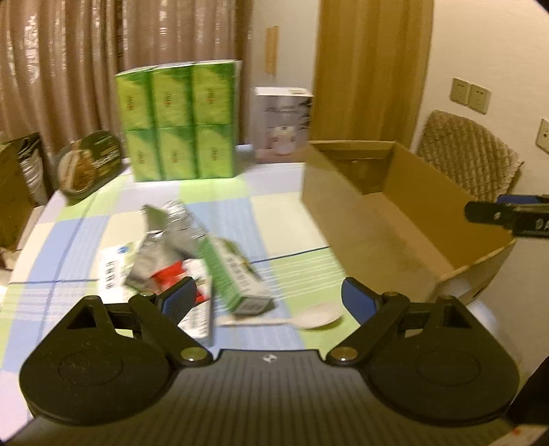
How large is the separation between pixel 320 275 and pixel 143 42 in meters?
1.463

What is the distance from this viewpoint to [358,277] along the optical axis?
1.082 ft

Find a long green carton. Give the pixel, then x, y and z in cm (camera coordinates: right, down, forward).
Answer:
(233, 274), at (-4.2, 6.4, 29.1)

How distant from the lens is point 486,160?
1.870 ft

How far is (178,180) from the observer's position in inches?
21.95

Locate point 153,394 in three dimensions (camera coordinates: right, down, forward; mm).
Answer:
(-26, 39, 43)

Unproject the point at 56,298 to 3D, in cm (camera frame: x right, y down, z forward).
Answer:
(-32.5, 12.0, 27.5)

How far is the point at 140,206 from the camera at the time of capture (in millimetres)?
473

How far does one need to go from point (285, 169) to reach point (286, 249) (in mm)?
277

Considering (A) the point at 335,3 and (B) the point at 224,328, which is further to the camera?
(A) the point at 335,3

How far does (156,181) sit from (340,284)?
454 mm

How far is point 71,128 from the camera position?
1.080 meters

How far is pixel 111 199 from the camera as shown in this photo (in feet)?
1.591

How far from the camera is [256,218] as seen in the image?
46.5 centimetres

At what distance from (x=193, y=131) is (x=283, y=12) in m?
0.700

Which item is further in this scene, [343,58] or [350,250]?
[343,58]

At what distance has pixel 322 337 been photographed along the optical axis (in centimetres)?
28.1

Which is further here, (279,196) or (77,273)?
(279,196)

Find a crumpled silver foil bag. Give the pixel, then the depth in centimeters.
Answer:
(168, 233), 33.7 centimeters

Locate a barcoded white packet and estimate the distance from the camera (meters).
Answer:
[115,271], 0.308 meters

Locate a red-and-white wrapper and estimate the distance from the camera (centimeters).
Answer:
(172,271), 29.1 centimeters
